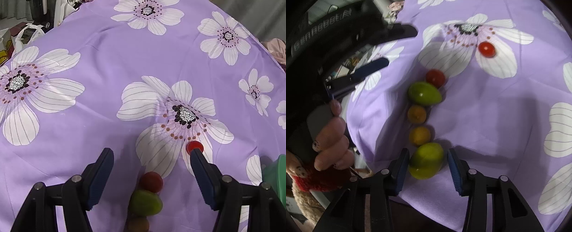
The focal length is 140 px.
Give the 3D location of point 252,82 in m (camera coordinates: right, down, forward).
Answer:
(0.484, -0.150, 0.481)

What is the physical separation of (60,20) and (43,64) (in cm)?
37.9

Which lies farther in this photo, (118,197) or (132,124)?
(132,124)

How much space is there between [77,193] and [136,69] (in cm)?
26.4

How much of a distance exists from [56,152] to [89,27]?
0.330 metres

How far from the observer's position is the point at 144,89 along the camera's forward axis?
0.220 meters

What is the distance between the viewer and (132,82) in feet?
0.823

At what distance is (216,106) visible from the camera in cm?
31.6

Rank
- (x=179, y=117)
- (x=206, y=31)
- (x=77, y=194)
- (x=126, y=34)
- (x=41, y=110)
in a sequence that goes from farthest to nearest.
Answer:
1. (x=206, y=31)
2. (x=126, y=34)
3. (x=179, y=117)
4. (x=41, y=110)
5. (x=77, y=194)

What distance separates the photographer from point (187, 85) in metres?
0.318

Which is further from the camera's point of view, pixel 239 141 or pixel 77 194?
pixel 239 141

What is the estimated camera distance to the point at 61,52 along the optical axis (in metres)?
0.235

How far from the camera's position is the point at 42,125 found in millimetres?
160

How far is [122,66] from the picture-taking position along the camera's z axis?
0.269 metres

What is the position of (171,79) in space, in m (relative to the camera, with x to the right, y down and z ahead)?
(0.064, -0.083, 0.310)

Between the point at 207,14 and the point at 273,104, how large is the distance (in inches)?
21.36

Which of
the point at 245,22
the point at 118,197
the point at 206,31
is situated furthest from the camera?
the point at 245,22

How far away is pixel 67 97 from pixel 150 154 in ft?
0.496

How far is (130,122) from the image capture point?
0.656 ft

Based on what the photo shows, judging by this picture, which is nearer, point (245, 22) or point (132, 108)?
point (132, 108)

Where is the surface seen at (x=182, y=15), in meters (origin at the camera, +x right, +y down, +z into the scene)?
(0.135, -0.371, 0.408)

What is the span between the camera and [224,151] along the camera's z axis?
0.237 meters

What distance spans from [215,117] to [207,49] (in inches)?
12.27
